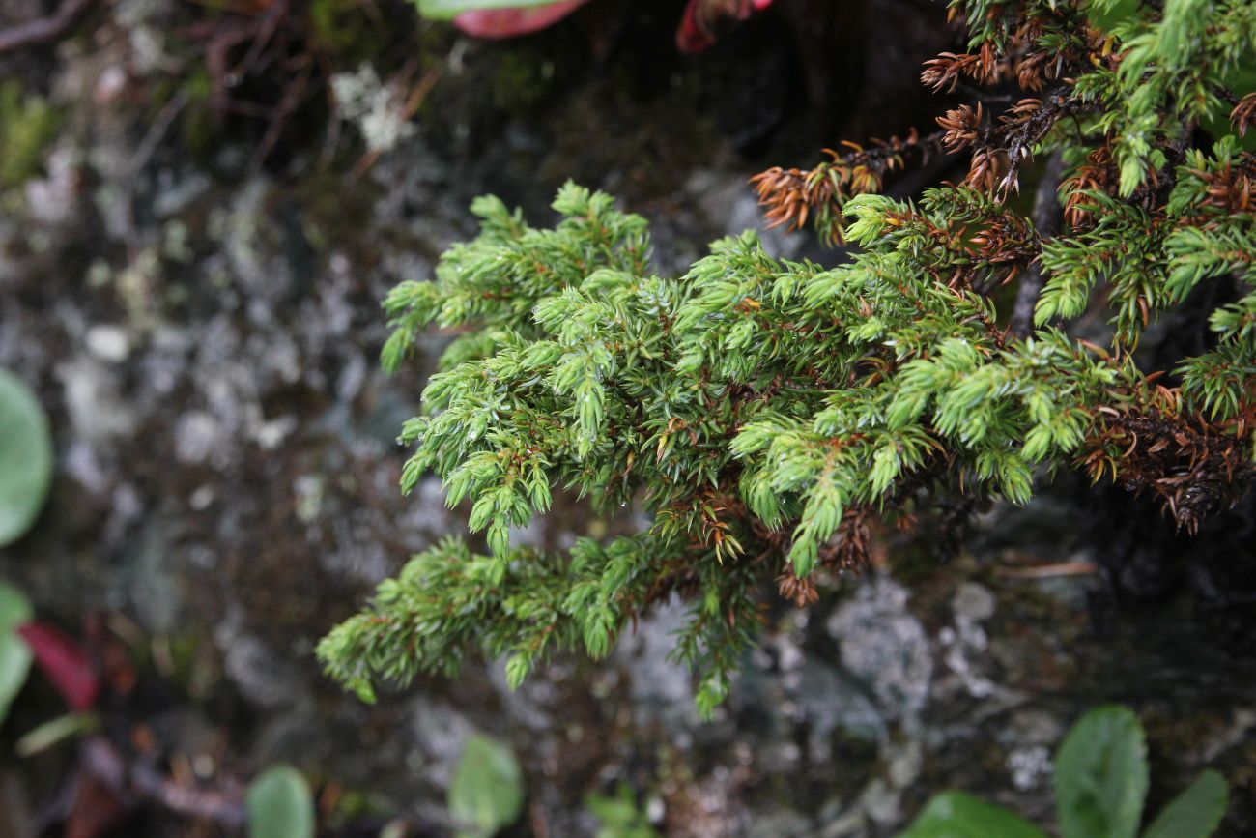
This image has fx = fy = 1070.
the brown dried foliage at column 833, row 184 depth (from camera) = 306 millimetres.
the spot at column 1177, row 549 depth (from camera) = 396 millimetres.
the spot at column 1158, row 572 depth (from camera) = 399 millimetres.
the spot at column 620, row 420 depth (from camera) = 269 millimetres.
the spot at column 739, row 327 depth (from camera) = 257 millimetres.
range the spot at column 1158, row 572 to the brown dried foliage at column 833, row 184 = 209 millimetres.
